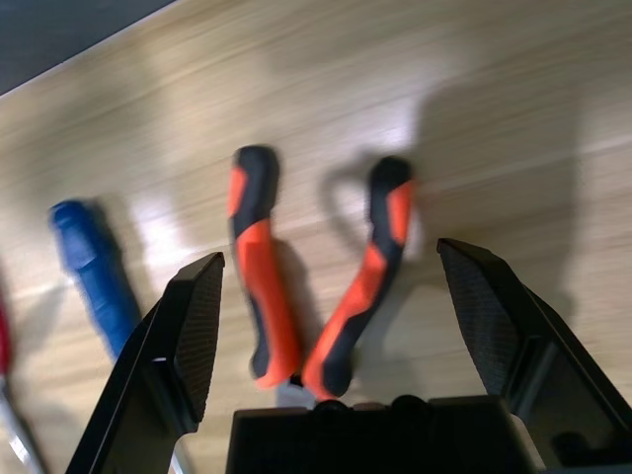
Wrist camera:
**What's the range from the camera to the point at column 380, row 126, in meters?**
From the lens, the point at column 380, row 126 is about 0.154 meters away.

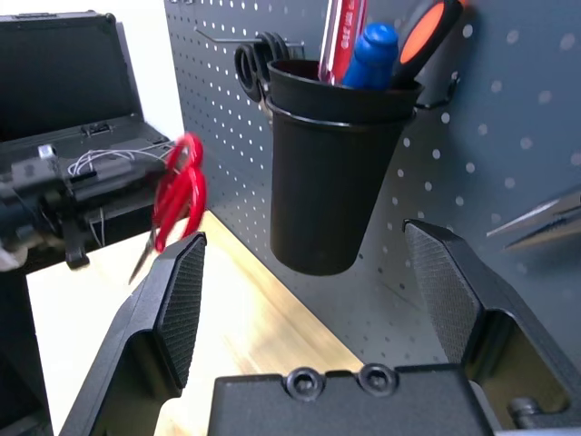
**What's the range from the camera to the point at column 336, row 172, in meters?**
From the lens, the point at column 336, row 172 is about 0.182 meters away.

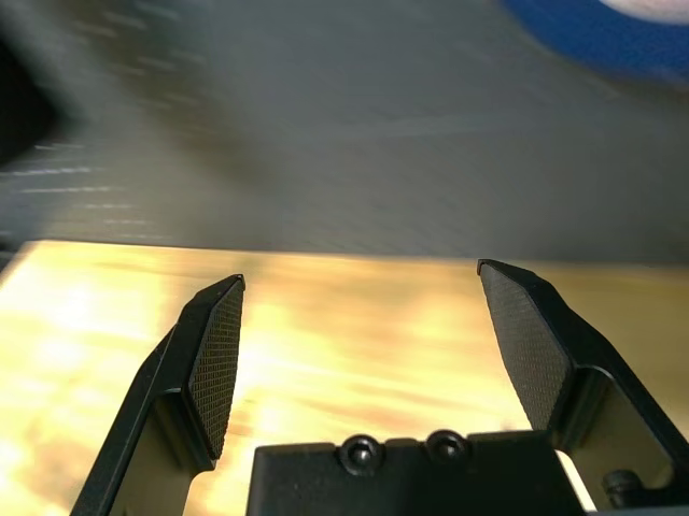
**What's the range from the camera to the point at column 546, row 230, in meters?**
From the lens, the point at column 546, row 230 is about 0.277 meters away.

